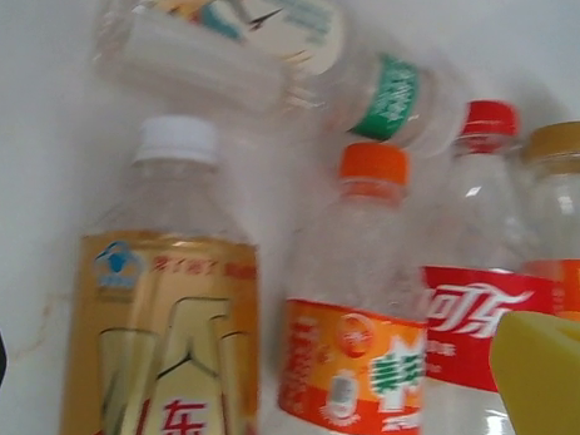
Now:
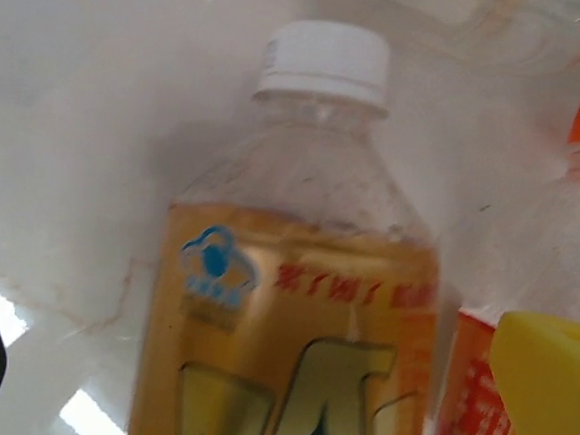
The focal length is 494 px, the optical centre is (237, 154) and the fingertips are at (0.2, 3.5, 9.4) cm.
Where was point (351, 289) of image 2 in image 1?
[199, 266]
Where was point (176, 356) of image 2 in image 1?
[95, 329]
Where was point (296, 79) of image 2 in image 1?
[158, 151]
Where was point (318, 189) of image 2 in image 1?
[178, 214]
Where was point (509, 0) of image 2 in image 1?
[281, 97]
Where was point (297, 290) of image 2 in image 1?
[167, 270]
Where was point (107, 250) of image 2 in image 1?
[29, 289]
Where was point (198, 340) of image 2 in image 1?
[109, 314]
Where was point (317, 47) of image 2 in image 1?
[170, 131]
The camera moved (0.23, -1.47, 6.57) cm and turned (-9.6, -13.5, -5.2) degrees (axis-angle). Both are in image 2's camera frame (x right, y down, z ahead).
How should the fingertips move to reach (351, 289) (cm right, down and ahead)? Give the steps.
Match in image 1: (199, 266)
Lens distortion: small
With the camera's turn undone = (199, 266) rotated by (9.6, 13.5, 5.2) degrees = (310, 183)
Disparity in y = 183 - 289 = -106 px
Pixels from centre = 183 - 154 = 29 px
Depth = (focal length * move down - pixels from centre * move ahead) / disparity = (494 * (-1.47) - 29 * 6.57) / (-106) = (-726.18 - 190.53) / (-106) = -916.71 / (-106) = 8.6 cm
Right of the camera = (x - centre x) * depth / focal length = (351 - 237) * 8.6 / 494 = 2.0 cm
Down from the camera = (y - centre y) * depth / focal length = (289 - 154) * 8.6 / 494 = 2.4 cm
From the fingertips = (right, down, depth) - fingertips = (2.0, 2.4, 8.6) - (0.2, 3.5, 9.4) = (1.8, -1.1, -0.8) cm
Between the fingers? maybe
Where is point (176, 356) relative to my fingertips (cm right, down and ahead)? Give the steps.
Match in image 1: (95, 329)
Lens distortion: small
With the camera's turn undone = (95, 329) rotated by (9.6, 13.5, 5.2) degrees = (208, 228)
Disparity in y = 228 - 356 = -128 px
Pixels from centre = 228 - 154 = 74 px
Depth = (focal length * move down - pixels from centre * move ahead) / disparity = (494 * (-1.47) - 74 * 6.57) / (-128) = (-726.18 - 486.18) / (-128) = -1212.36 / (-128) = 9.5 cm
Right of the camera = (x - centre x) * depth / focal length = (176 - 237) * 9.5 / 494 = -1.2 cm
Down from the camera = (y - centre y) * depth / focal length = (356 - 154) * 9.5 / 494 = 3.9 cm
From the fingertips = (right, down, depth) - fingertips = (-1.2, 3.9, 9.5) - (0.2, 3.5, 9.4) = (-1.4, 0.4, 0.1) cm
Between the fingers? yes
